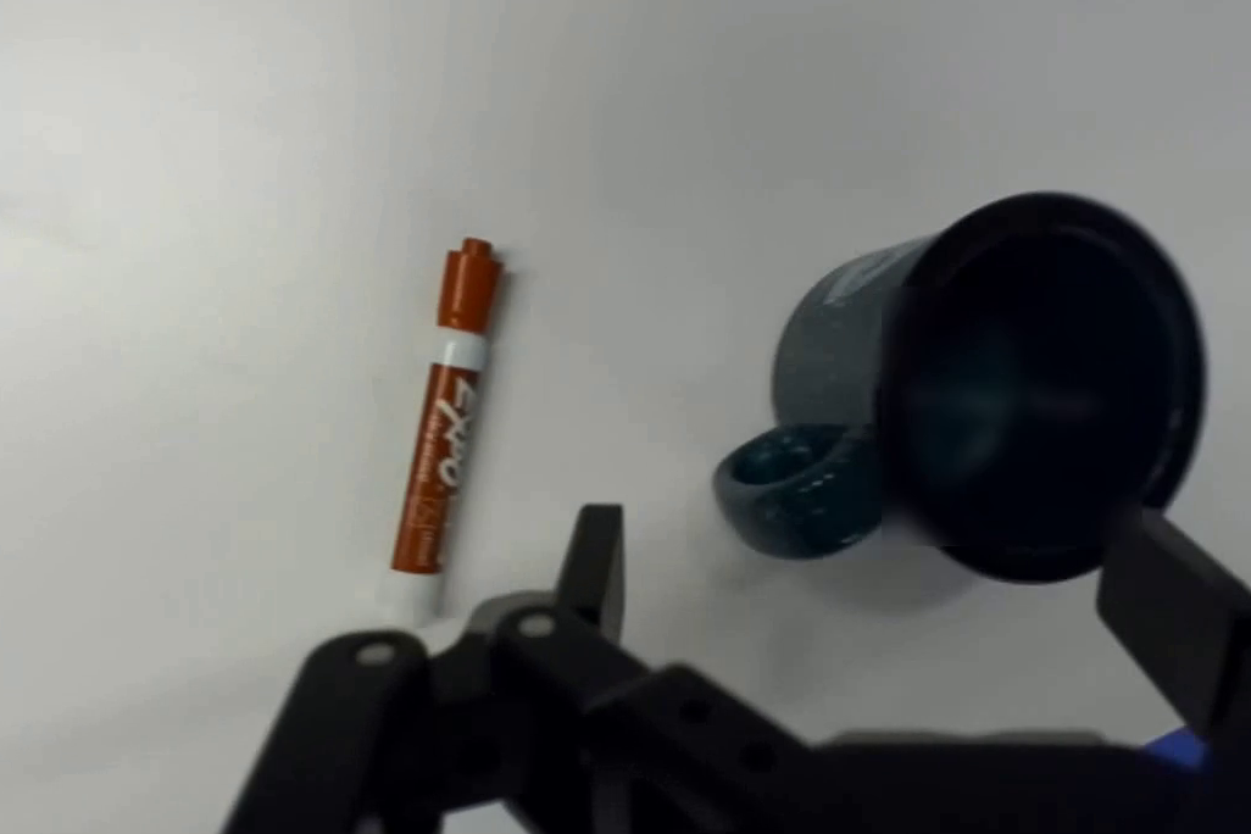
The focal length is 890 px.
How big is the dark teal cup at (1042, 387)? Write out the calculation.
True size: about 12.6 cm
Opposite edges: (775, 361), (1203, 404)
Size in pixels = sqrt((1203 - 775)^2 + (404 - 361)^2) = 430 px
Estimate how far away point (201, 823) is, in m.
0.278
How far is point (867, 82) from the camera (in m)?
0.313
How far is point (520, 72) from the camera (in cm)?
28.3
